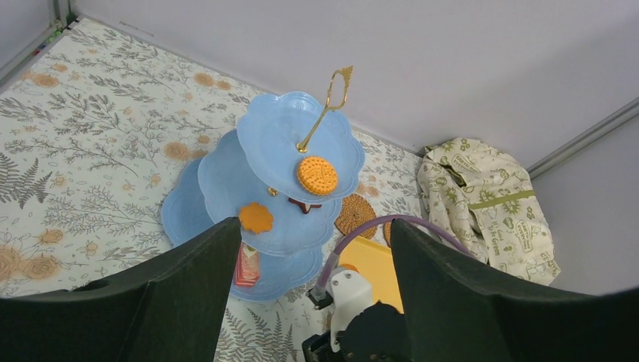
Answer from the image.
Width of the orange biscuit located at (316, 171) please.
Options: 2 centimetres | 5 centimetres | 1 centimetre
5 centimetres
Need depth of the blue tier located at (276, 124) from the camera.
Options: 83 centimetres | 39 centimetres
39 centimetres
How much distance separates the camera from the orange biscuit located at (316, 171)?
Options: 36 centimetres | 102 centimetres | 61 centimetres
36 centimetres
